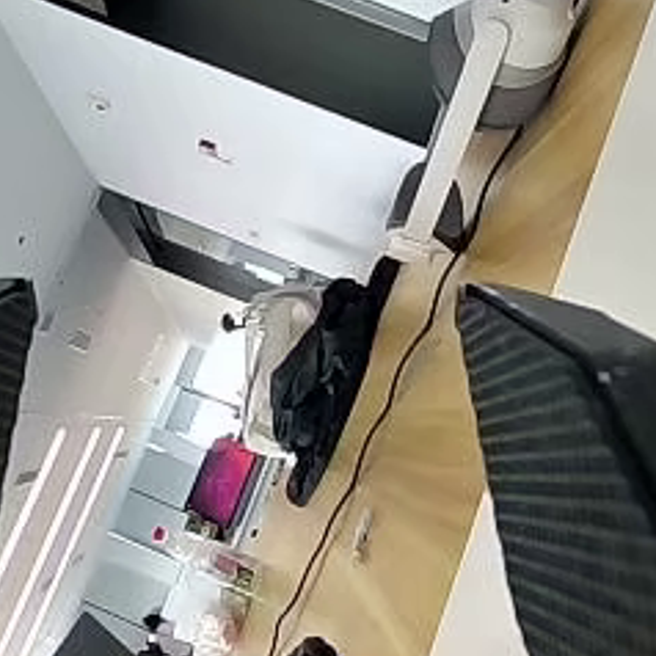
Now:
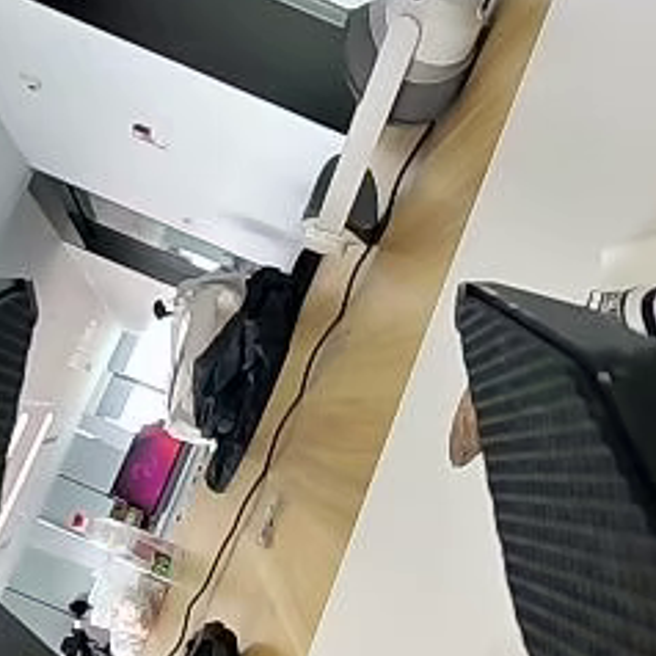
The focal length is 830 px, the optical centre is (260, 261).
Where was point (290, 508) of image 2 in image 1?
[387, 522]
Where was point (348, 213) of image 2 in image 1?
[436, 221]
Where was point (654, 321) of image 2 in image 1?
out of view
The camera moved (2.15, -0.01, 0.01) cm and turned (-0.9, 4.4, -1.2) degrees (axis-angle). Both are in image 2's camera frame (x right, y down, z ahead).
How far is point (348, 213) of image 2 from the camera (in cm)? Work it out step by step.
In image 1: (436, 221)
Lens distortion: small
Corrected for the turn = (436, 221) rotated by (0.9, -4.4, 1.2) degrees = (371, 212)
Parallax in x = 371 - 348 = 23 px
Pixels from centre = 371 - 260 = 111 px
Depth = (focal length · move right - pixels from centre · move ahead) / parallax = (830 · 2.15 - 111 · 0.01) / 23 = (1784.5 - 1.11) / 23 = 1783.39 / 23 = 77.5 cm
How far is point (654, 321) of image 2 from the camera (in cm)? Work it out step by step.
In image 1: out of view, so can't triangulate
Depth by eye ≈ 16.4 cm
